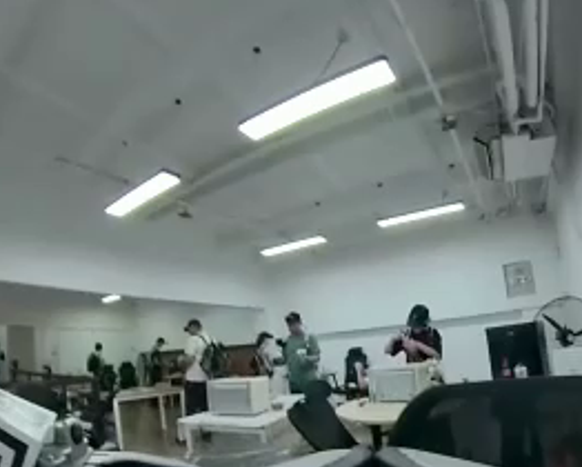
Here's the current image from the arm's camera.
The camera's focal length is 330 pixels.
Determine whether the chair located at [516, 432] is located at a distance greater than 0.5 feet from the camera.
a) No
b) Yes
b) Yes
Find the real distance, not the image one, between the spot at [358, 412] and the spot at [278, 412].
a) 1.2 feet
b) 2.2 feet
b) 2.2 feet
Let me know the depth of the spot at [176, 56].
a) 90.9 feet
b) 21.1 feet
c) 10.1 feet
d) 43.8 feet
c) 10.1 feet
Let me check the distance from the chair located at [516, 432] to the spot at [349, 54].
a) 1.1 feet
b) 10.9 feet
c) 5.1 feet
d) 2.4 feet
b) 10.9 feet
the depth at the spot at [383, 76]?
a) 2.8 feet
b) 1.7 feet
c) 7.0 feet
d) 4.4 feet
c) 7.0 feet
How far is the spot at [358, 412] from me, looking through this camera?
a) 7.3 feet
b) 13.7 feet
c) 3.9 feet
a) 7.3 feet
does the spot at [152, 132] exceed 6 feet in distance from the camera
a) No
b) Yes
b) Yes
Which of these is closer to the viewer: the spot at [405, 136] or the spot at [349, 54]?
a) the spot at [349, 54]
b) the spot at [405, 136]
a) the spot at [349, 54]
